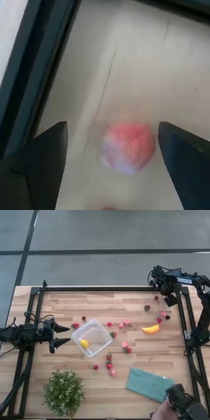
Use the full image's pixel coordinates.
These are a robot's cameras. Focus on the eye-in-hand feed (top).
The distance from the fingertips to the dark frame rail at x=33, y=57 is 5.7 centimetres.
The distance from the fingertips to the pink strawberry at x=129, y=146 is 1.2 centimetres.
